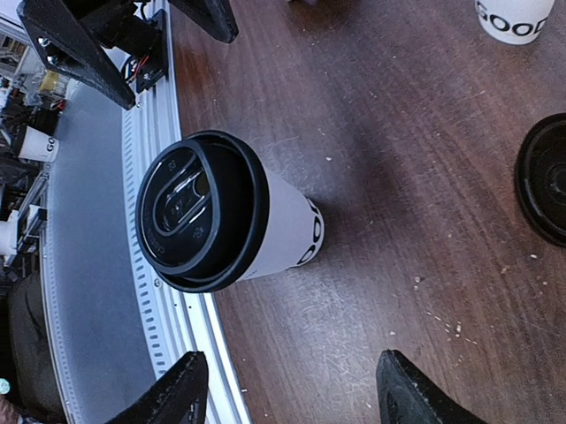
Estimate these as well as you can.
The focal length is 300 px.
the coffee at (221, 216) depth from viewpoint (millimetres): 127
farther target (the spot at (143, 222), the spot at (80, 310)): spot at (80, 310)
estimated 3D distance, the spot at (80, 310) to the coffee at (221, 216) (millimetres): 477
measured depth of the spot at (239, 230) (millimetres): 134
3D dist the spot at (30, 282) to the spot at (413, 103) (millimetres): 965
